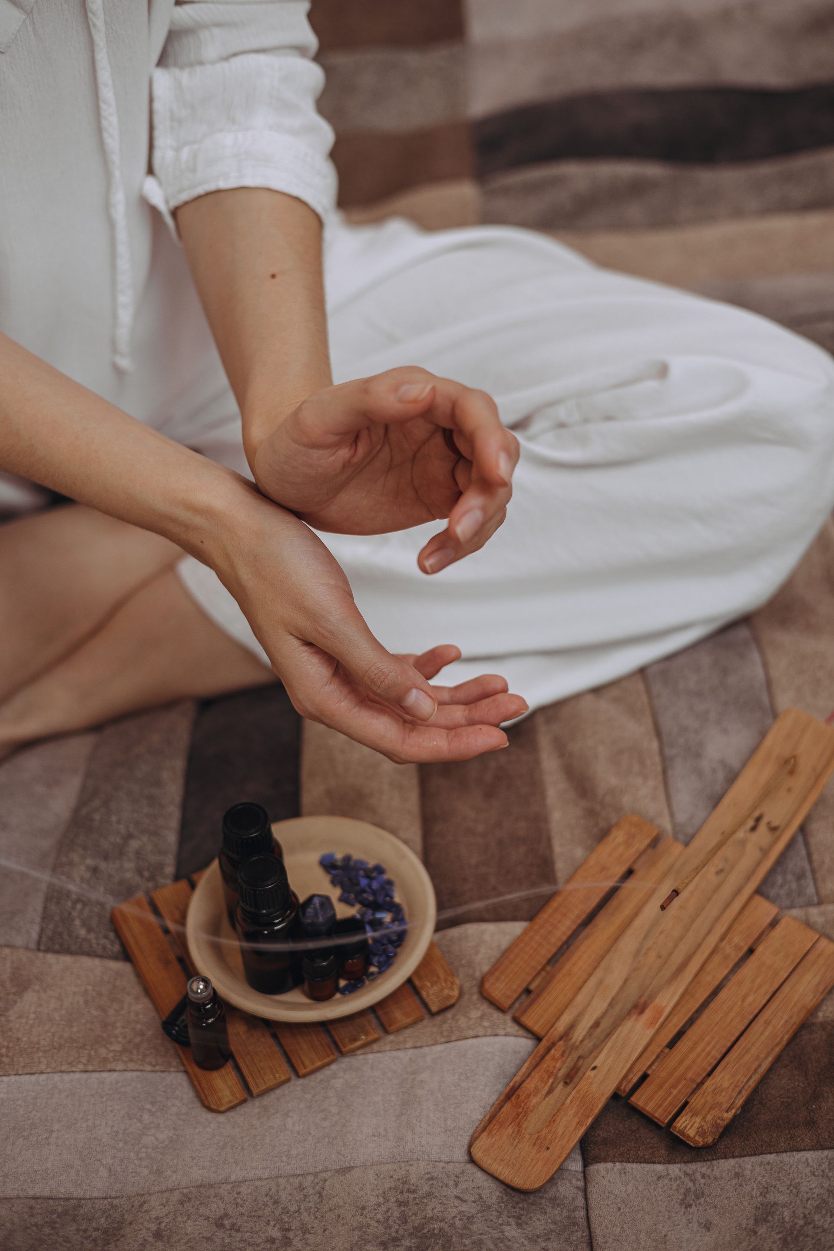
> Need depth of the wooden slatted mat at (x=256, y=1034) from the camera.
The camera sees the wooden slatted mat at (x=256, y=1034) at a depth of 70.1 centimeters.
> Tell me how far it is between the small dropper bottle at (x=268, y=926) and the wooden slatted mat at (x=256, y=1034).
Measured point to point, the small dropper bottle at (x=268, y=926) and the wooden slatted mat at (x=256, y=1034) are 7.0 centimeters apart.
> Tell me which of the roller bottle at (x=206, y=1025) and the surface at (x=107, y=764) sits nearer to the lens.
Looking at the roller bottle at (x=206, y=1025) and the surface at (x=107, y=764), the camera sits closer to the roller bottle at (x=206, y=1025).
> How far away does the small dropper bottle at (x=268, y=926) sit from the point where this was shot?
The distance between the lens and the small dropper bottle at (x=268, y=926) is 67.0 centimeters.
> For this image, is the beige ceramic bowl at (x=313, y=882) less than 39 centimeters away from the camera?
no
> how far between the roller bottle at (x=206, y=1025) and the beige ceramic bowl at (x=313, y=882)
A string stretched from the roller bottle at (x=206, y=1025) to the beige ceramic bowl at (x=313, y=882) would measure 10.4 centimeters.
